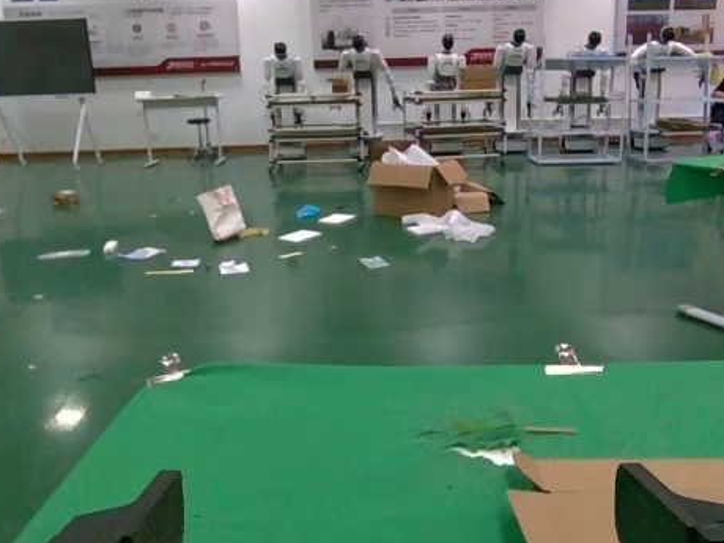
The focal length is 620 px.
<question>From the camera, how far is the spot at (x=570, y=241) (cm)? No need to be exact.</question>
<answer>approx. 364 cm</answer>
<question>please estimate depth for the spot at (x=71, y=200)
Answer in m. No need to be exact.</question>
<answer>approx. 5.02 m</answer>
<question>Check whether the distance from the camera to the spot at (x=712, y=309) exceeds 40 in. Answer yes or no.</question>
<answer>yes</answer>
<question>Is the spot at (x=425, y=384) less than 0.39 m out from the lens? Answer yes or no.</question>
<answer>no</answer>
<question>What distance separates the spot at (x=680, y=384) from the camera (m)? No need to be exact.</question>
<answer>approx. 0.75 m</answer>
